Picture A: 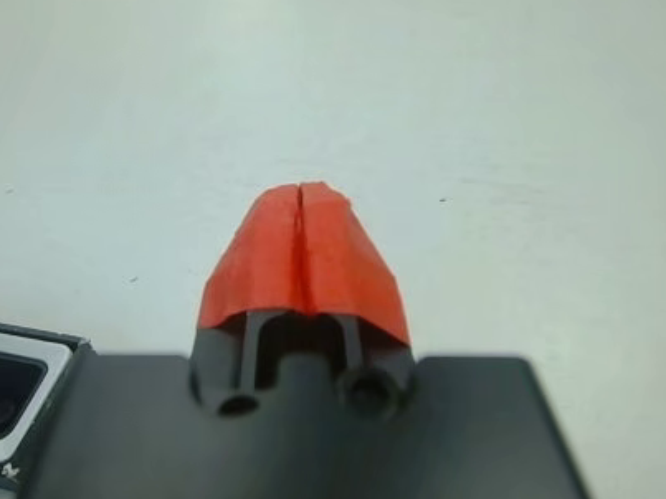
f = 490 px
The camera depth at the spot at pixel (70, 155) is 10.9 inches.
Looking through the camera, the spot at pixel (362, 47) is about 14.0 inches away.
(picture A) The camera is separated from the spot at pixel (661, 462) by 6.4 inches.
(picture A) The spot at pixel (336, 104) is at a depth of 12.0 inches.
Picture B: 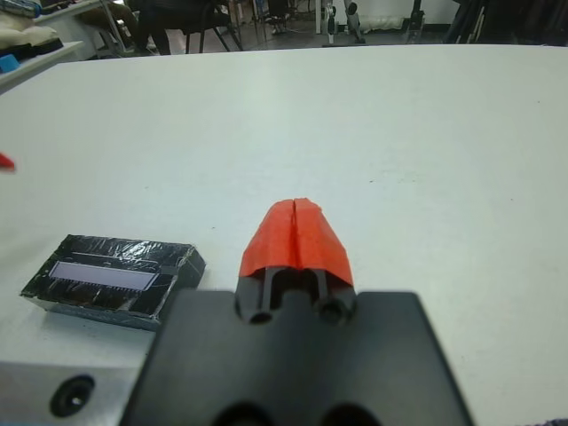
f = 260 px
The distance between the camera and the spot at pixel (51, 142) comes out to 14.9 inches.
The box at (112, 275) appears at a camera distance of 7.0 inches.
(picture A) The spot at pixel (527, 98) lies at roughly 12.0 inches from the camera.
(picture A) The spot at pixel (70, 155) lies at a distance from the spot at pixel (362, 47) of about 8.4 inches.
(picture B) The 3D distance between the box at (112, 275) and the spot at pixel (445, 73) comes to 19.2 inches.
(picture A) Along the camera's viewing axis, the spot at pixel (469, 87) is 12.4 inches out.
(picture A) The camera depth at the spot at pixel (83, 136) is 11.3 inches.
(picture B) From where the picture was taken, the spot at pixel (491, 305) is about 6.3 inches away.
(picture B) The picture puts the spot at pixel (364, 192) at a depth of 9.4 inches.
